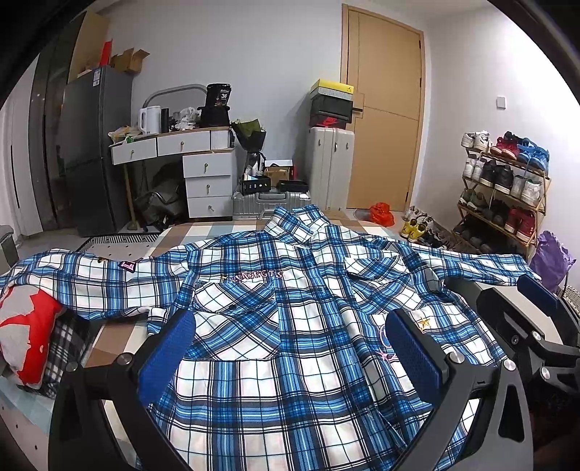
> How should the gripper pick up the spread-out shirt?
Pinch a fold or edge of the fabric gently and lift slowly so it doesn't snag or bunch up.
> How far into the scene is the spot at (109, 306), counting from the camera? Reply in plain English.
The spot at (109, 306) lies at roughly 0.26 metres from the camera.
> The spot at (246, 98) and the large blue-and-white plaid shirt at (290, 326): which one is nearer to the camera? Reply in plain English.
Of the spot at (246, 98) and the large blue-and-white plaid shirt at (290, 326), nearest the camera position is the large blue-and-white plaid shirt at (290, 326).
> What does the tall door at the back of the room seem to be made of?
It seems to be made of light brown wood.
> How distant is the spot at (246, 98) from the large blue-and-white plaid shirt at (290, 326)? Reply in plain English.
The estimated distance from the spot at (246, 98) to the large blue-and-white plaid shirt at (290, 326) is 1.73 metres.
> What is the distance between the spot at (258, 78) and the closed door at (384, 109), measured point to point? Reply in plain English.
A string stretched from the spot at (258, 78) to the closed door at (384, 109) would measure 1.08 metres.
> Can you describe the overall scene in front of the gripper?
A plaid shirt is spread out flat in the foreground, with its sleeves stretched to both sides. Behind it is a room with a white desk and drawers, a tall dark refrigerator-like appliance, suitcases, a wooden door and a rack full of shoes. Black gripper parts show along the lower edges of the view.
